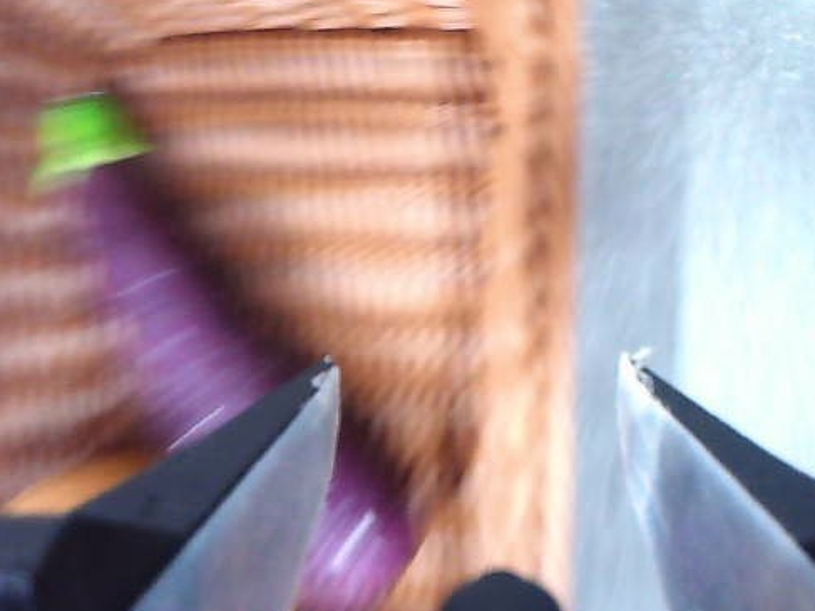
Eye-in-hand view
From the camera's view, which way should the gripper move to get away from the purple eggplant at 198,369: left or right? right
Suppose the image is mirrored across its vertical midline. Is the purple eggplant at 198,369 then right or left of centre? right
